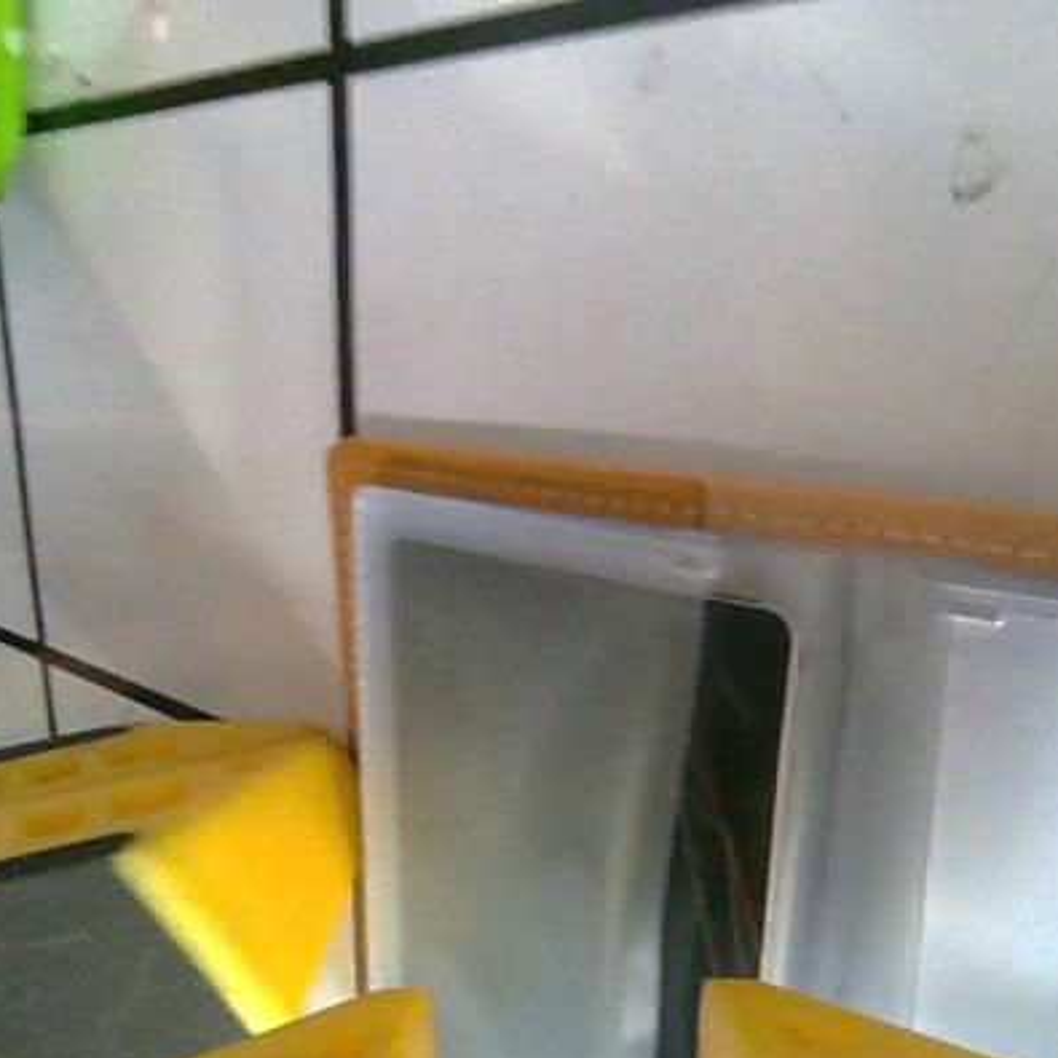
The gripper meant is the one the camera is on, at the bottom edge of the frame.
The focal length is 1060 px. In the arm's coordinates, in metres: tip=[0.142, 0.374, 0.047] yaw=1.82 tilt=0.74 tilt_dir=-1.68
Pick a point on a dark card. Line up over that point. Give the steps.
Dark card: pixel (724, 778)
Where the gripper would land: (720, 934)
Offset right in the picture ≈ 0.000 m
Offset up in the picture ≈ 0.017 m
Picture right, in the arm's axes = (cos(yaw), sin(yaw)) = (cos(1.82), sin(1.82)) = (-0.247, 0.969)
Picture up, in the arm's axes = (-sin(yaw), cos(yaw)) = (-0.969, -0.247)
Move = offset right · picture right + offset up · picture up = 0.000 · (-0.247, 0.969) + 0.017 · (-0.969, -0.247) = (-0.016, -0.004) m
Goal = tip + move = (0.142, 0.374) + (-0.016, -0.004) = (0.126, 0.370) m
Length of the move = √((-0.016)² + (-0.004)²) = 0.016 m
Lined up already (within 0.02 m)? 0.016 < 0.02, so yes
